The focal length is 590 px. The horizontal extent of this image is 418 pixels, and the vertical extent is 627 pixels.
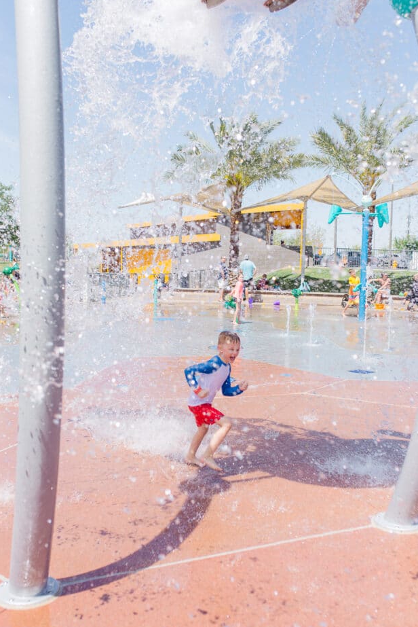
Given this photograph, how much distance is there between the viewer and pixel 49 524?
2480 mm

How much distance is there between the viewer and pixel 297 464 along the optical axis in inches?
170

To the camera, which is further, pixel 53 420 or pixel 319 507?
pixel 319 507

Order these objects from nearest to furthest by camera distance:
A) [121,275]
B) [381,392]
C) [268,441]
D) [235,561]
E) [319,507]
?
[235,561], [319,507], [268,441], [381,392], [121,275]

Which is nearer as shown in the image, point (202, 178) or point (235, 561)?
point (235, 561)

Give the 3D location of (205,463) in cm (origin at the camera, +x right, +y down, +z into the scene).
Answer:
(-3, 109, 427)

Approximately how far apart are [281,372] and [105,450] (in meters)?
4.01

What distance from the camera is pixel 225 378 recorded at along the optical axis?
4.24 meters

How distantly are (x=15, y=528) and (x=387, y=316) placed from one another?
17305 millimetres

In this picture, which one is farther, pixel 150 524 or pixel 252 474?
pixel 252 474

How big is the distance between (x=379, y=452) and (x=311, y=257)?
95.3 ft

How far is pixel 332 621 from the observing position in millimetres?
2374

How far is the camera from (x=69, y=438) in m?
4.87

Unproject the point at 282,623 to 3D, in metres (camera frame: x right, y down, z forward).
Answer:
(0.30, 1.25, 2.36)

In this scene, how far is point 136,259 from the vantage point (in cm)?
2348

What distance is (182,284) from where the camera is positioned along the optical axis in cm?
3264

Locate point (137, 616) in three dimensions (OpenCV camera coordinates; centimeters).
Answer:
(-30, 125, 240)

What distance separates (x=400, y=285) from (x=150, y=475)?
77.4 feet

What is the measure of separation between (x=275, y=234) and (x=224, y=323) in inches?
950

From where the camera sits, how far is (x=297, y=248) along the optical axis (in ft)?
109

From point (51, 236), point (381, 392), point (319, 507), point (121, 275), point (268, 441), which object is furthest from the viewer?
point (121, 275)

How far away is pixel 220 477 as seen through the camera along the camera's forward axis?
160 inches

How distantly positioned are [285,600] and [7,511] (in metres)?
1.77
